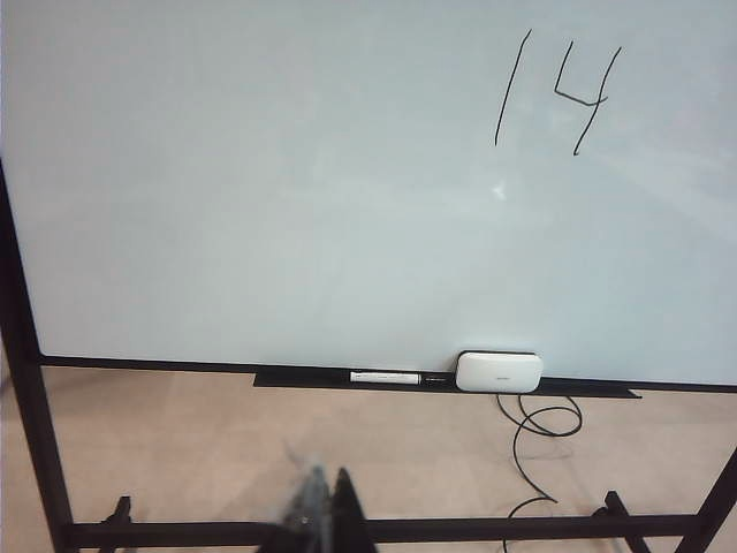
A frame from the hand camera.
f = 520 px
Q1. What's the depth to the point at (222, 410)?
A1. About 165 centimetres.

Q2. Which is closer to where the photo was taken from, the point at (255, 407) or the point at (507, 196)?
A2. The point at (507, 196).

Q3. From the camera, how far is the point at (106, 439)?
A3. About 150 centimetres.

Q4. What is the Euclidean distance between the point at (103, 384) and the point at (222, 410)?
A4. About 41 centimetres.

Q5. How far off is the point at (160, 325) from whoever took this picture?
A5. About 73 centimetres.

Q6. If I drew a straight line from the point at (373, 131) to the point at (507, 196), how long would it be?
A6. About 19 centimetres.

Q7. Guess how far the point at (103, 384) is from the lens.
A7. About 170 centimetres.

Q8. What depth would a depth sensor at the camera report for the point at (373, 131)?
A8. About 63 centimetres.

